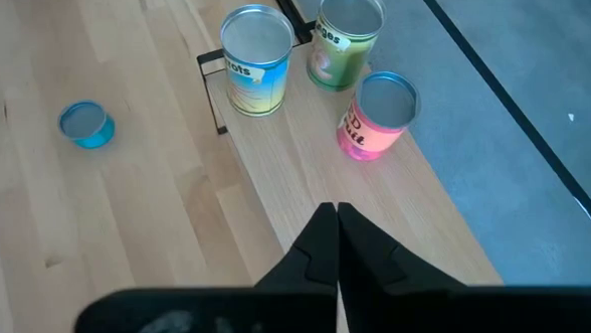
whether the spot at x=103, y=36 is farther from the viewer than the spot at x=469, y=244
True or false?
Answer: true
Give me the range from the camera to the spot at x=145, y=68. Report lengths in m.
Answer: 0.55
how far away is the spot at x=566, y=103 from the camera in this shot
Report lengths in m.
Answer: 1.70
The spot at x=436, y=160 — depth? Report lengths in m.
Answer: 1.49
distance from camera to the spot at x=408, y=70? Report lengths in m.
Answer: 1.65
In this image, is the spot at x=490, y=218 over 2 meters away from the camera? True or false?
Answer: false
